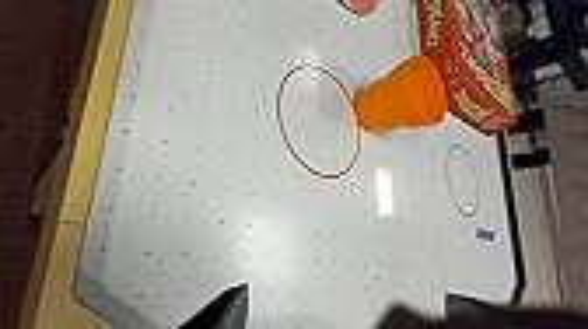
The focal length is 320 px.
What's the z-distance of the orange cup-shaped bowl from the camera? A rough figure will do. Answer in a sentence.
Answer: The orange cup-shaped bowl has a depth from the camera of 33 cm.
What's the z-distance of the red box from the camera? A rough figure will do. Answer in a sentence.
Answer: The red box has a depth from the camera of 52 cm.
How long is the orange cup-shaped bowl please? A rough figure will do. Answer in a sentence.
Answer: A ruler laid along the orange cup-shaped bowl would read about 10 cm.
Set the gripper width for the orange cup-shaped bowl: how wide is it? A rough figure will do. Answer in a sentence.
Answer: A gripper closing on the orange cup-shaped bowl needs an opening of about 6 cm.
